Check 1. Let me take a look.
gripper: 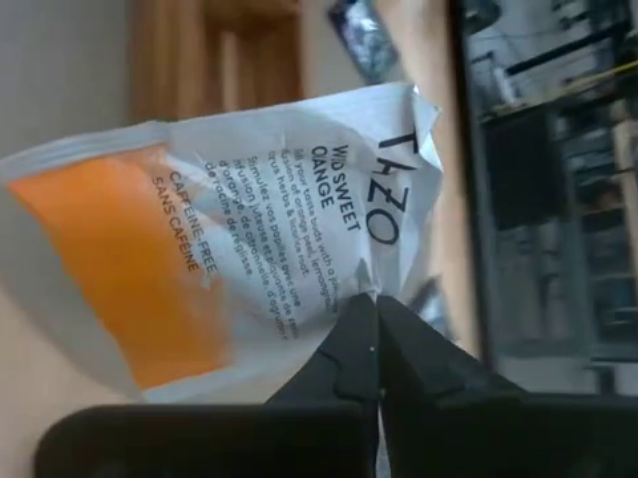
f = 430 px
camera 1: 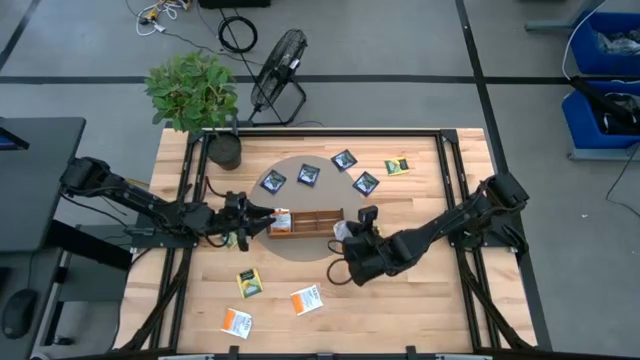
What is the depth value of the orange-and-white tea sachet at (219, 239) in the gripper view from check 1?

Relative to the camera, the orange-and-white tea sachet at (219, 239) in the gripper view from check 1 sits at a depth of 9.7 centimetres.

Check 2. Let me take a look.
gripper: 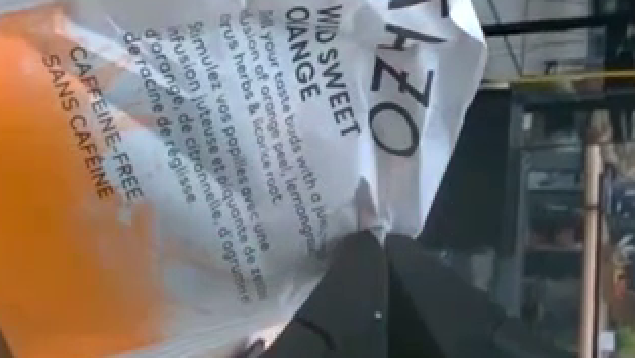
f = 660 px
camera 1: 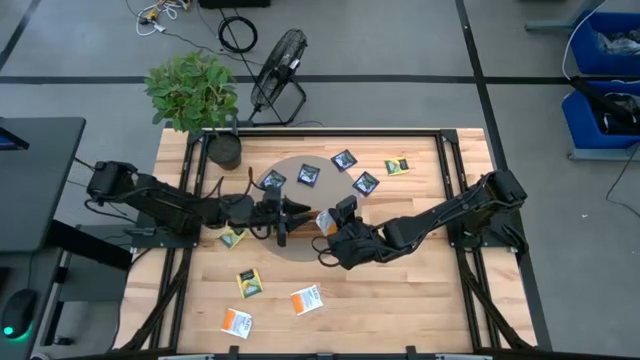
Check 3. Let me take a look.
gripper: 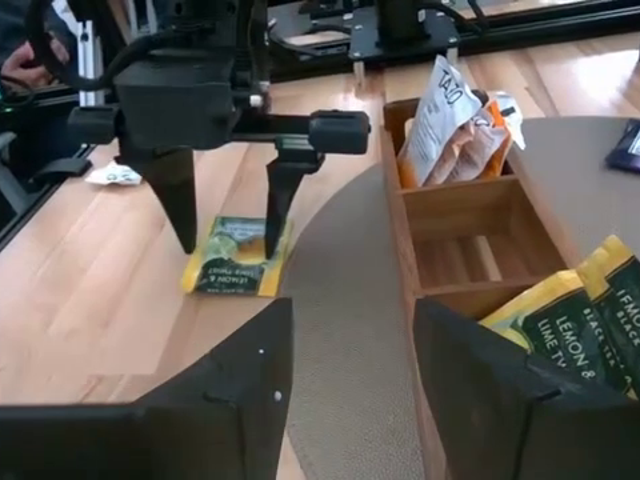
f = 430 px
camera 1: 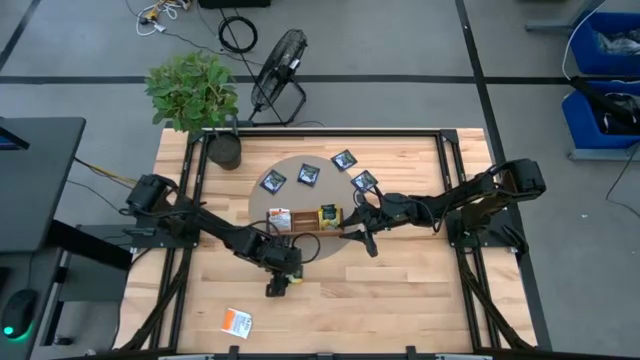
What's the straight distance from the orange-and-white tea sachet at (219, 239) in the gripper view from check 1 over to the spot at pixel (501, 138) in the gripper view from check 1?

The vector from the orange-and-white tea sachet at (219, 239) in the gripper view from check 1 to the spot at pixel (501, 138) in the gripper view from check 1 has a length of 242.3 centimetres.

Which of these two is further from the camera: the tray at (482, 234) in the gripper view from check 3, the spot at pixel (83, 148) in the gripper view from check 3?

Seen from the camera, of the tray at (482, 234) in the gripper view from check 3 and the spot at pixel (83, 148) in the gripper view from check 3 the further one is the spot at pixel (83, 148) in the gripper view from check 3.

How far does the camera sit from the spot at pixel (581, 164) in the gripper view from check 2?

Measured from the camera, the spot at pixel (581, 164) in the gripper view from check 2 is 274.2 centimetres away.

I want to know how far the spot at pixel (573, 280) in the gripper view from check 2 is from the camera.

The spot at pixel (573, 280) in the gripper view from check 2 is at a depth of 277.7 centimetres.

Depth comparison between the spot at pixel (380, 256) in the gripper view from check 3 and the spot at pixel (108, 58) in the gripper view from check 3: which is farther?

Of the spot at pixel (380, 256) in the gripper view from check 3 and the spot at pixel (108, 58) in the gripper view from check 3, the more distant from the viewpoint is the spot at pixel (108, 58) in the gripper view from check 3.

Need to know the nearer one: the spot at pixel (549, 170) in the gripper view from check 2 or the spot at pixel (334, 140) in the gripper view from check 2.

Between the spot at pixel (549, 170) in the gripper view from check 2 and the spot at pixel (334, 140) in the gripper view from check 2, the one that comes first in depth is the spot at pixel (334, 140) in the gripper view from check 2.

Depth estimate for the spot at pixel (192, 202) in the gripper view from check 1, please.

Looking through the camera, the spot at pixel (192, 202) in the gripper view from check 1 is about 9.5 centimetres away.

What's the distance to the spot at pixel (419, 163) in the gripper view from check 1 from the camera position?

In camera coordinates, the spot at pixel (419, 163) in the gripper view from check 1 has a depth of 9.7 centimetres.

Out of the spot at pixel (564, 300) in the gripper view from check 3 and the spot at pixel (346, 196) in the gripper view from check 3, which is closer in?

Depth-wise, of the spot at pixel (564, 300) in the gripper view from check 3 and the spot at pixel (346, 196) in the gripper view from check 3, the nearer is the spot at pixel (564, 300) in the gripper view from check 3.

